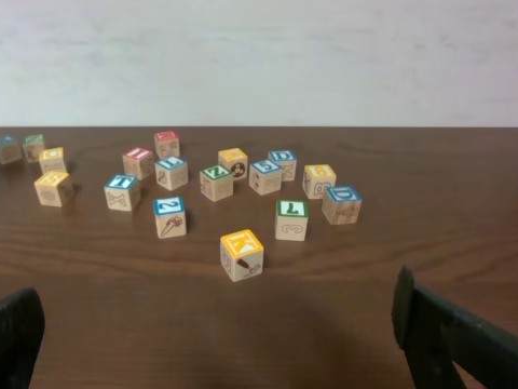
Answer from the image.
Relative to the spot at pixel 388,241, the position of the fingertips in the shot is lower.
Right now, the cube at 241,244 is 218 millimeters from the gripper tips.
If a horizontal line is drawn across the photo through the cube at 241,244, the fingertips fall below it.
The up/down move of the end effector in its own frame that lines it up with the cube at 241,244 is 100 millimeters down.
